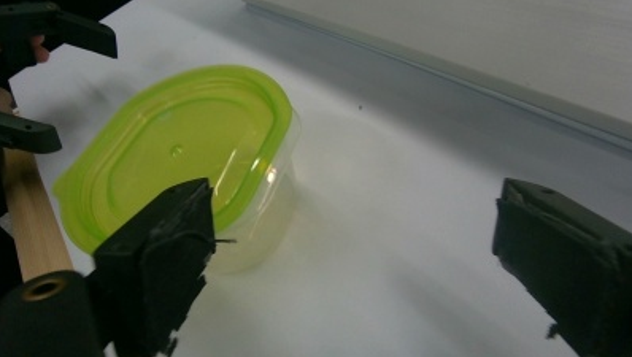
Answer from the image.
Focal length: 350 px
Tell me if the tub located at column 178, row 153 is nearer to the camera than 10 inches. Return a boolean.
true
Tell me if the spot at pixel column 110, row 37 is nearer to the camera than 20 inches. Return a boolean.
true
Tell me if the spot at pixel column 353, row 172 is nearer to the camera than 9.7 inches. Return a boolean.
true
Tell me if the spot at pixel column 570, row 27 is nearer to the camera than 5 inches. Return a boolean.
false
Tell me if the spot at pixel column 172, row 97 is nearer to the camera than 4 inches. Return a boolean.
false
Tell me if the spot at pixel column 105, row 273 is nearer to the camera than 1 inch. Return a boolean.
false
